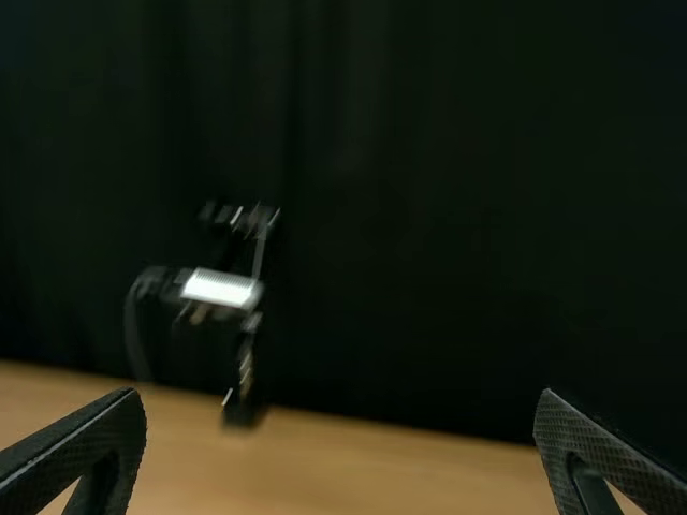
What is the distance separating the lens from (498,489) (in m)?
0.573

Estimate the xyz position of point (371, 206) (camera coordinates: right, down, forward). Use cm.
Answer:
(5.2, -7.8, 61.7)

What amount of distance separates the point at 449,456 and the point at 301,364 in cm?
28.7

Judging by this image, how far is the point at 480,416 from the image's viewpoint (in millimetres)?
739

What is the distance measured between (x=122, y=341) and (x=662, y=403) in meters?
0.946

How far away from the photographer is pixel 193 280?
1.531 feet

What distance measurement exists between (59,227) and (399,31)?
0.616 m

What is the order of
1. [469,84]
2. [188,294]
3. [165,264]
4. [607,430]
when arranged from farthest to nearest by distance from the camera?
[165,264] → [469,84] → [188,294] → [607,430]

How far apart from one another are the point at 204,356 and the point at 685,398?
2.677 ft

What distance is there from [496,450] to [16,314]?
34.69 inches

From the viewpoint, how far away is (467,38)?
51.7 cm

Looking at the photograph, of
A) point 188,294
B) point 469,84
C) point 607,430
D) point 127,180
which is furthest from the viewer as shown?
point 127,180

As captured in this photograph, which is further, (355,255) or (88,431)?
(355,255)

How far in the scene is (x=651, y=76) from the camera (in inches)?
19.86

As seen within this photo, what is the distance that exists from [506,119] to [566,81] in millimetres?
82

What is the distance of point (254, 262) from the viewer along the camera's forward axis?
2.121 ft

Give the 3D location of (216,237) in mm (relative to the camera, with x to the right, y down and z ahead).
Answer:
(-192, -35, 666)

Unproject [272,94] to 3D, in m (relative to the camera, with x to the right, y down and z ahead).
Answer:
(-0.089, -0.227, 0.574)

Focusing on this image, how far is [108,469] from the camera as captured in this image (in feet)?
0.273

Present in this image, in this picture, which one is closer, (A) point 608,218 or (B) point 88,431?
(B) point 88,431

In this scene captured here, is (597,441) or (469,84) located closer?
(597,441)

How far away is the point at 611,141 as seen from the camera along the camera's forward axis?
0.537 meters

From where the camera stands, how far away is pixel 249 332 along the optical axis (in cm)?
61.1
